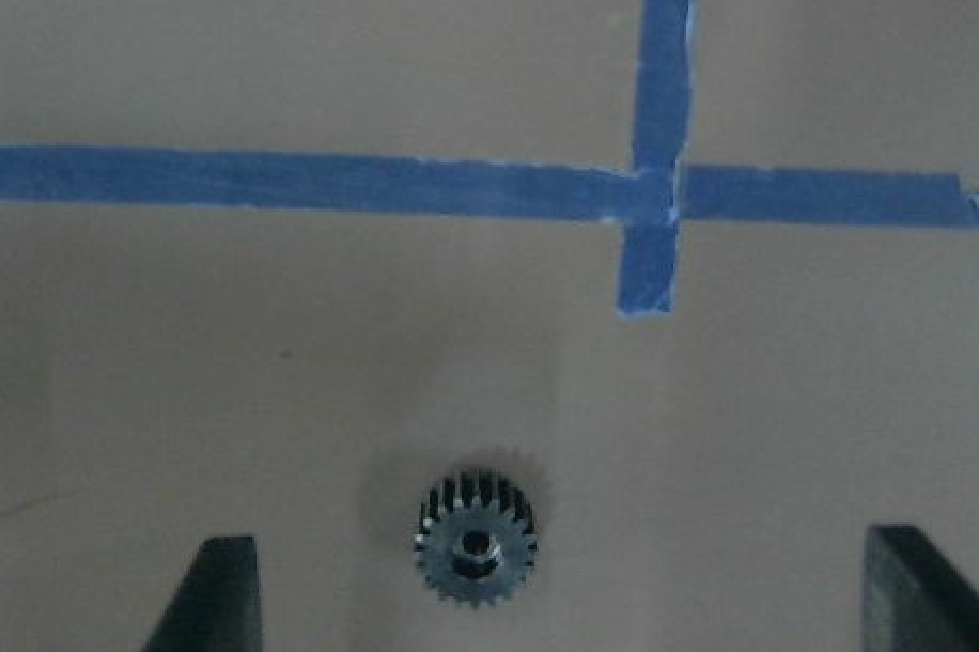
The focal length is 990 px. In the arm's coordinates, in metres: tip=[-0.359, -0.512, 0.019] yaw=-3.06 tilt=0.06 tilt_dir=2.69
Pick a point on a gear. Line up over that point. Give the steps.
Gear: at (471, 537)
Spot straight below the gripper: (539, 497)
Offset right in the image ≈ -0.012 m
Offset up in the image ≈ -0.005 m
Image right, in the arm's axes = (cos(yaw), sin(yaw)) = (cos(-3.06), sin(-3.06)) = (-0.997, -0.082)
Image up, in the arm's axes = (-sin(yaw), cos(yaw)) = (0.082, -0.997)
Move = offset right × image right + offset up × image up = -0.012 × (-0.997, -0.082) + (-0.005) × (0.082, -0.997) = (0.012, 0.006) m
Target = tip + move = (-0.359, -0.512) + (0.012, 0.006) = (-0.347, -0.506) m
Distance to move = √(0.012² + 0.006²) = 0.013 m
Already lined up (within 0.02 m)? 0.013 < 0.02, so yes
